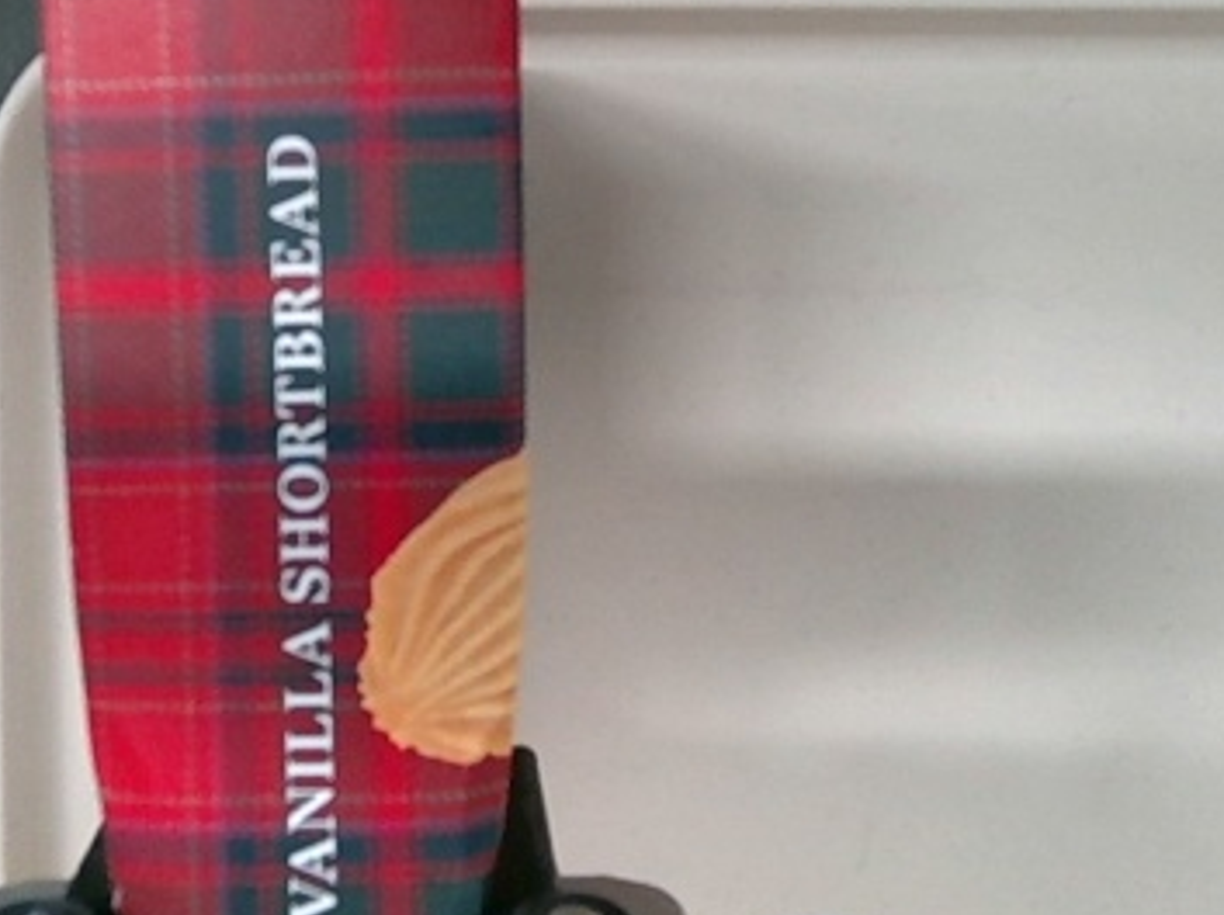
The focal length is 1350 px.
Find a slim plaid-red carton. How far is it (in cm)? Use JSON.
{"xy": [279, 43], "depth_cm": 11.1}
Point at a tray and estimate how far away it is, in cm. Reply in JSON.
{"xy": [1024, 369], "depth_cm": 23.5}
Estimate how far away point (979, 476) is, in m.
0.235
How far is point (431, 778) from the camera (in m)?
0.117
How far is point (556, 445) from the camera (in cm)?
23.3
